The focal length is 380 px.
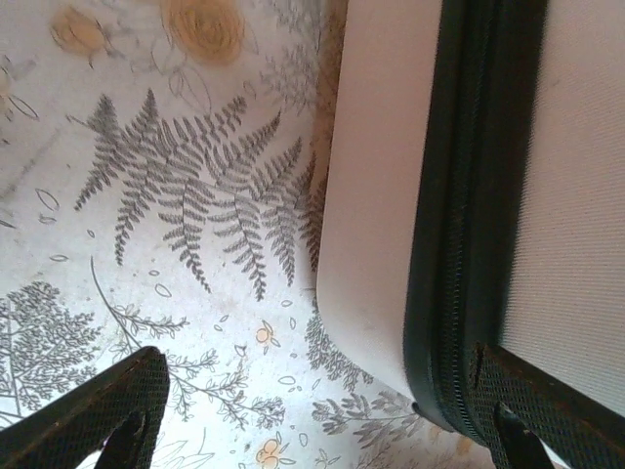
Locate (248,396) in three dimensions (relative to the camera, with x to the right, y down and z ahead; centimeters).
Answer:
(-3.4, 8.6, 20.0)

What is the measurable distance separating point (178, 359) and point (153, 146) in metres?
0.100

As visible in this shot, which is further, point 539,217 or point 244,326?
point 244,326

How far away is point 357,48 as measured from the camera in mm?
178

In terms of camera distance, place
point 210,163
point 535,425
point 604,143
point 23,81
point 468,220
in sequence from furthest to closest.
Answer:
point 210,163
point 23,81
point 468,220
point 604,143
point 535,425

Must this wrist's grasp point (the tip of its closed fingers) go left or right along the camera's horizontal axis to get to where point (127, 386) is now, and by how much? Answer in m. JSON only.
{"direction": "left", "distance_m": 0.039}

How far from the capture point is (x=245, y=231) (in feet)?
0.650

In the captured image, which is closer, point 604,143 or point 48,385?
point 604,143

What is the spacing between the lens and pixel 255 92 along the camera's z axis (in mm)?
200

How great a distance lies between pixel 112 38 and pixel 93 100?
2.9 cm

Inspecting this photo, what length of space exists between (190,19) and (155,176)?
78 millimetres

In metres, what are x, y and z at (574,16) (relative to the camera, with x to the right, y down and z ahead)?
(0.072, -0.060, 0.104)

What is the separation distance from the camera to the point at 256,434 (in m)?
0.203

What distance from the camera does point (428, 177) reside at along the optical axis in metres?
0.131

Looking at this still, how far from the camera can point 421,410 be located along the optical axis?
5.76 inches

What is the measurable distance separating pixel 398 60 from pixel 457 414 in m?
0.133

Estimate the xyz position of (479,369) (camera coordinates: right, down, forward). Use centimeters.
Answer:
(4.0, 3.3, 9.1)

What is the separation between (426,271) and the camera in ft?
0.422

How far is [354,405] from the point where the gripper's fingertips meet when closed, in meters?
0.167

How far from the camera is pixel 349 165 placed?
176 mm

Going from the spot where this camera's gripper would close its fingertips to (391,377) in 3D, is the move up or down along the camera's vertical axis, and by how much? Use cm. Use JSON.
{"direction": "down", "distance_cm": 2.7}

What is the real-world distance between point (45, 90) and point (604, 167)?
0.626 feet

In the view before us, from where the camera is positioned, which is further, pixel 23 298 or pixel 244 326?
pixel 244 326

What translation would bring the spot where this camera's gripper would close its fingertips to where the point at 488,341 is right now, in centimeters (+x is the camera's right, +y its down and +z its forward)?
(5.2, 0.0, 1.9)

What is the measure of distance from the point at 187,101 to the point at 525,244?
15.5 centimetres

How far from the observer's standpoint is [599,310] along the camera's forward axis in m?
0.093

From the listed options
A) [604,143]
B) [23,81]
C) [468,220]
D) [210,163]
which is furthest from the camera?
[210,163]
